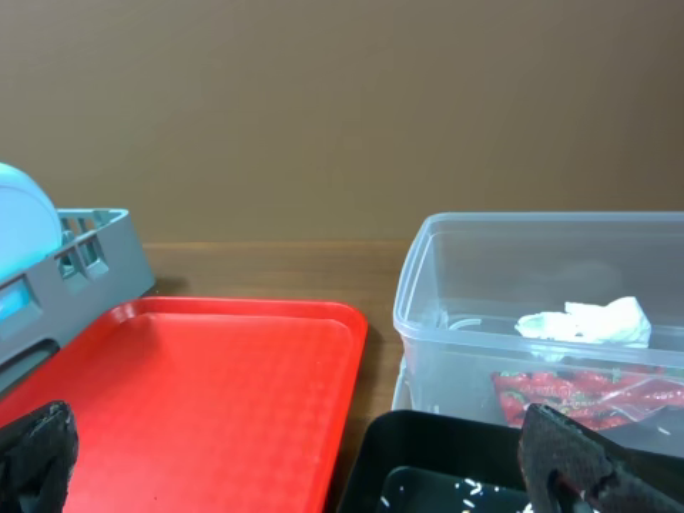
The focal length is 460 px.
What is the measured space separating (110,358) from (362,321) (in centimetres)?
24.9

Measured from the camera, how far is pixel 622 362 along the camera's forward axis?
239mm

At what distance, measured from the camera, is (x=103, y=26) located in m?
0.571

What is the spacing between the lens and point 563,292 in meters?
0.411

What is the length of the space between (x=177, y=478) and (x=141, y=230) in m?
0.494

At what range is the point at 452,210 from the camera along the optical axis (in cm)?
59.9

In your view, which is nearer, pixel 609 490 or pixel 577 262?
pixel 609 490

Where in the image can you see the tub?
(431, 314)

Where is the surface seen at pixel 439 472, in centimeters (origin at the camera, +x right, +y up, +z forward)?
(6.1, -13.5, 29.6)

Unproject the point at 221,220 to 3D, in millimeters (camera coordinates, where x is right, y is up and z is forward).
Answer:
(-179, 54, 672)

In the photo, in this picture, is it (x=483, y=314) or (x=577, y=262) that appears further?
(x=483, y=314)

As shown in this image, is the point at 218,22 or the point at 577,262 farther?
the point at 218,22

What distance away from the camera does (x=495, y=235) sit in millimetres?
402

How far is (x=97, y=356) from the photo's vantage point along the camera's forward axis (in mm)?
439

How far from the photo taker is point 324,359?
40.6cm

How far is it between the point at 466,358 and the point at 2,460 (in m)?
0.232

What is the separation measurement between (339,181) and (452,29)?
0.710ft

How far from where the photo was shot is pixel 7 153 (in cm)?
69.4
